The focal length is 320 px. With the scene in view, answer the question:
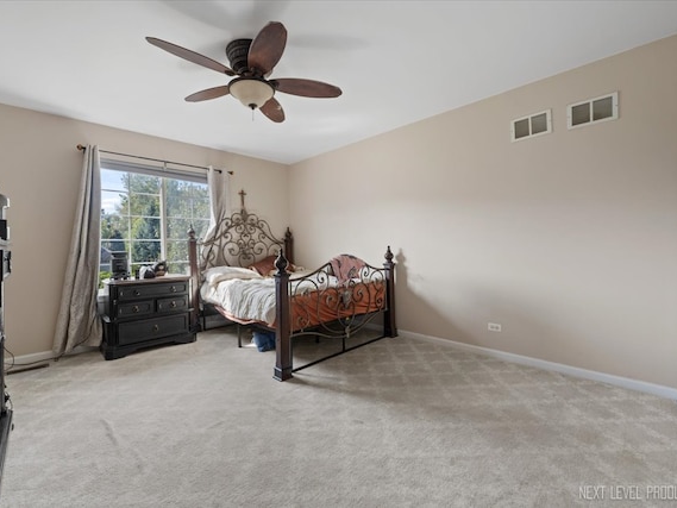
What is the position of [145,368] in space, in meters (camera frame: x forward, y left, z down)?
(3.07, 1.83, 1.08)

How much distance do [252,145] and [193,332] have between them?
8.45 ft

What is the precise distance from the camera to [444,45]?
7.72ft

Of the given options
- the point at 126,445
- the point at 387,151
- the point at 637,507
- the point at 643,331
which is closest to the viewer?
the point at 637,507

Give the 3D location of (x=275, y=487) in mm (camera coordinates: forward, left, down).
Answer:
(1551, 302, 1115)

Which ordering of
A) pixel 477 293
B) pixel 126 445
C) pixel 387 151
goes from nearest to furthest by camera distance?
pixel 126 445
pixel 477 293
pixel 387 151

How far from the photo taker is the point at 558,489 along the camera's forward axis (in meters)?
1.50

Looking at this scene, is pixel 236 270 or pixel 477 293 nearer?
pixel 477 293

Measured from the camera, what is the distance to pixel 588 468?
163 cm

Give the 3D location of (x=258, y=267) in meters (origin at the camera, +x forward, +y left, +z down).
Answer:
(4.81, 1.19, 0.19)

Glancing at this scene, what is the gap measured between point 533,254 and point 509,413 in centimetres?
145

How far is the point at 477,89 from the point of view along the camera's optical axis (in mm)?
3033

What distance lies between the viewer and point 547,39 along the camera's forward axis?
2.31m

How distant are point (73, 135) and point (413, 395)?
14.1 ft

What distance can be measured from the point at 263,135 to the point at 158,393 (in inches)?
119

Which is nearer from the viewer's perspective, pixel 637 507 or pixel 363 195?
pixel 637 507

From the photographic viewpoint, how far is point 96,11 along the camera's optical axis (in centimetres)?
196

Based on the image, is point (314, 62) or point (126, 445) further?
point (314, 62)

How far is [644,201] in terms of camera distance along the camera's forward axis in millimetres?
2390

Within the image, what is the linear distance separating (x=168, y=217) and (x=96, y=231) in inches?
33.7

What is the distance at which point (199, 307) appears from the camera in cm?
427

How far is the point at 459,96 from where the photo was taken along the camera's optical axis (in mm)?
3172

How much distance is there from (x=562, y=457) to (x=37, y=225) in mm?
4743
